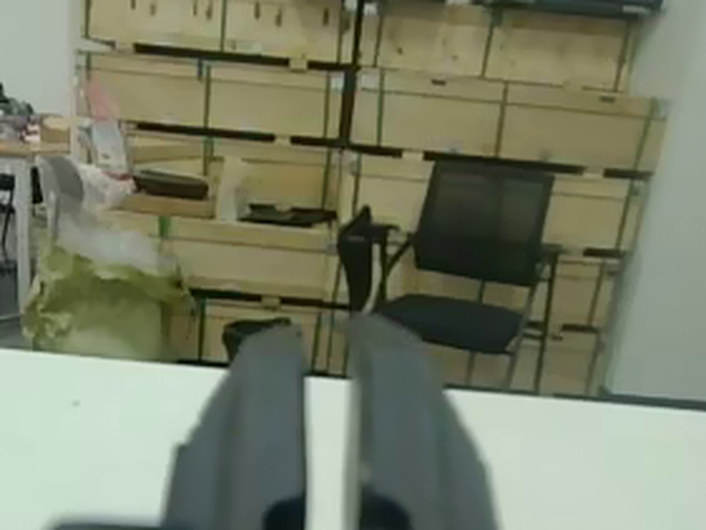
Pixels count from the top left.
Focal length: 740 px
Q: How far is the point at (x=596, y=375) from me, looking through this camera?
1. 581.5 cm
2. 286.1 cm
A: 2
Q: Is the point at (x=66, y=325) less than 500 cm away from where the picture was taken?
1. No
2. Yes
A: 2
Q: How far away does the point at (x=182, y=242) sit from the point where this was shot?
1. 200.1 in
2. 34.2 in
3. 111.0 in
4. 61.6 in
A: 3
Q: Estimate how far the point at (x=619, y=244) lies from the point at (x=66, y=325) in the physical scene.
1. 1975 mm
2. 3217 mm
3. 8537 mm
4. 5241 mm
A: 1
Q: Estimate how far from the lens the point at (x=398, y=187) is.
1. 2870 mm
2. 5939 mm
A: 1
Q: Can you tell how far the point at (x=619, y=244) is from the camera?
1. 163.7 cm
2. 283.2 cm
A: 2
